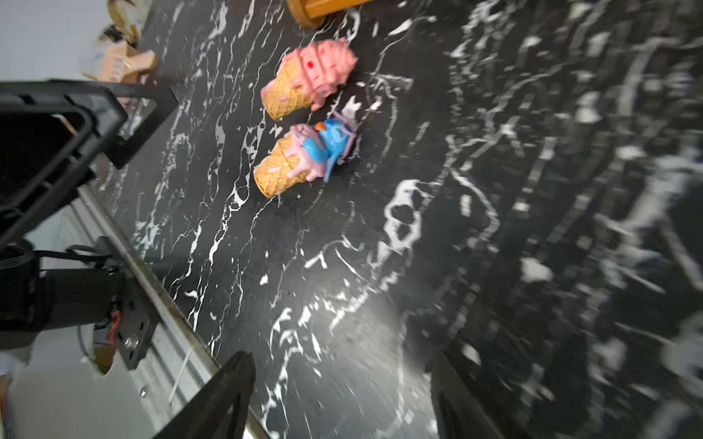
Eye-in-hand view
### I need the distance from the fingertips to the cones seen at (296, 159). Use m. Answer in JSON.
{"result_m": 0.111}

